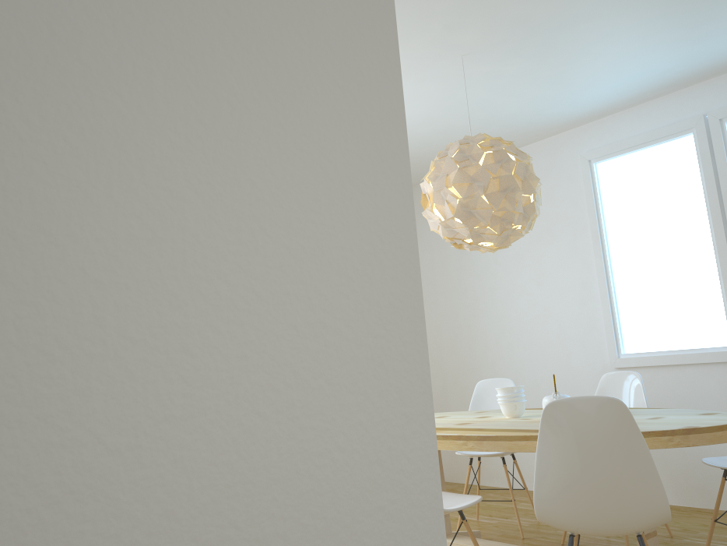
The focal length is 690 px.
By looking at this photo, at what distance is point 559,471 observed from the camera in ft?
7.62

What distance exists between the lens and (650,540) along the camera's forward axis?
298cm

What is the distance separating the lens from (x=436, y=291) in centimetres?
632

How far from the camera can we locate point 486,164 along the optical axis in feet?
11.1

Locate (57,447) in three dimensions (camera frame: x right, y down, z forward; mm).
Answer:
(-123, 70, 282)

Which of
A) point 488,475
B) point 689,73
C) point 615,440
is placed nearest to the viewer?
point 615,440

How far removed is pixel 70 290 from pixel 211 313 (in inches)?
2.6

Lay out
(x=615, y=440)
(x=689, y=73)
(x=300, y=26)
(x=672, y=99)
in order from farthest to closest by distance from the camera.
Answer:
(x=672, y=99) > (x=689, y=73) > (x=615, y=440) > (x=300, y=26)

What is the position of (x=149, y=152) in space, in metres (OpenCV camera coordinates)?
(-0.10, -0.06, 0.32)

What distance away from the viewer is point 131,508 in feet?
0.97

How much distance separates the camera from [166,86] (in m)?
0.34

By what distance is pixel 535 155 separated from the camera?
5480mm

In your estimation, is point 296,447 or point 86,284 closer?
point 86,284

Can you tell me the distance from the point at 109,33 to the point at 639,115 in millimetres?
5033

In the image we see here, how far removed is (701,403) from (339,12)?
15.4 feet

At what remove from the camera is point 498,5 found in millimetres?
3255

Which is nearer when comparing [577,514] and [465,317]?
[577,514]

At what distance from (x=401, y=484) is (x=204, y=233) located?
18cm

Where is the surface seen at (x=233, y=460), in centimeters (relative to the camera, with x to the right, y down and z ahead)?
(-6, 9, 33)

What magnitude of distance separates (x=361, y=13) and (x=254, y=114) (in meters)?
0.12

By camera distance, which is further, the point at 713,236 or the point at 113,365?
the point at 713,236

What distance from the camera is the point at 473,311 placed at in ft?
19.6

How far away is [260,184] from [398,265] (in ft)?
0.33
